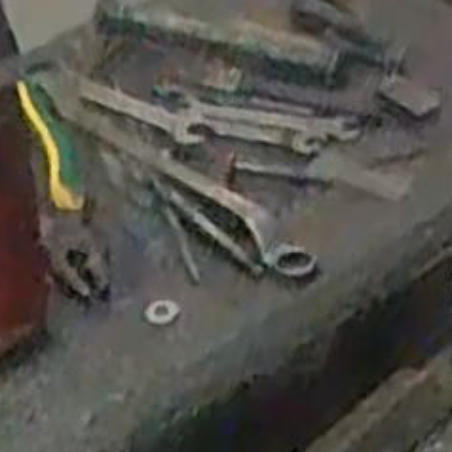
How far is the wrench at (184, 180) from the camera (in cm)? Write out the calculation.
Edges: (56, 82), (312, 275)
Actual span across the line of sight ≈ 19.4 cm
Span in the image = √((312 - 56)² + (275 - 82)²) = 321 px
Focal length ≈ 1250 px
Depth = focal length × actual span / span in the image = 1250 × 19.4 / 321 = 75.5 cm
